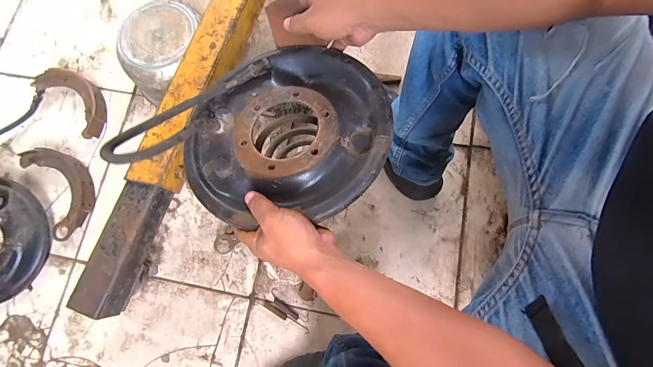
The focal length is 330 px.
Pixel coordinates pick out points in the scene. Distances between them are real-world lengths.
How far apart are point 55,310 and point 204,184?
22.45 inches

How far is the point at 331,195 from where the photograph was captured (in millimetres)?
379

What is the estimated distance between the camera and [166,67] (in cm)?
67.7

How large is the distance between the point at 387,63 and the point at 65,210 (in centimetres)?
80.2

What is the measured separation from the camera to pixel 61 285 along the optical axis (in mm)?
706

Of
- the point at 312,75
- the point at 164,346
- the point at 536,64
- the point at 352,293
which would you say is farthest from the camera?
the point at 164,346

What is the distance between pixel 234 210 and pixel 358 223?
0.366m

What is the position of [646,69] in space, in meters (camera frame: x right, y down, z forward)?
(0.322, -0.115, 0.333)

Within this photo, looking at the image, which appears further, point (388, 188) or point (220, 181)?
point (388, 188)

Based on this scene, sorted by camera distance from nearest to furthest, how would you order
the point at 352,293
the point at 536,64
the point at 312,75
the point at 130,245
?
1. the point at 352,293
2. the point at 536,64
3. the point at 312,75
4. the point at 130,245

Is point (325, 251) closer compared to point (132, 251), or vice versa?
point (325, 251)

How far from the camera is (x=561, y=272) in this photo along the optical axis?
1.045ft

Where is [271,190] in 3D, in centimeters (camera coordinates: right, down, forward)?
(-6.8, 0.9, 40.9)

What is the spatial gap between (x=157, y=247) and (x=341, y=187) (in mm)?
520

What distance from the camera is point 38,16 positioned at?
0.867m

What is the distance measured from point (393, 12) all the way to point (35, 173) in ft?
2.796

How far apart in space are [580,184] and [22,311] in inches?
39.30

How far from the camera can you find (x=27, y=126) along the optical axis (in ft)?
2.594

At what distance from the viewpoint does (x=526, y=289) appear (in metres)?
0.319

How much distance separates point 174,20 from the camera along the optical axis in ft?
2.284

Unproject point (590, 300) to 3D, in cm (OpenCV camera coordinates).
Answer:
(23.5, 10.4, 29.4)

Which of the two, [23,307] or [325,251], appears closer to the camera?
[325,251]

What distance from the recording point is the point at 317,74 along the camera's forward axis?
1.571 ft
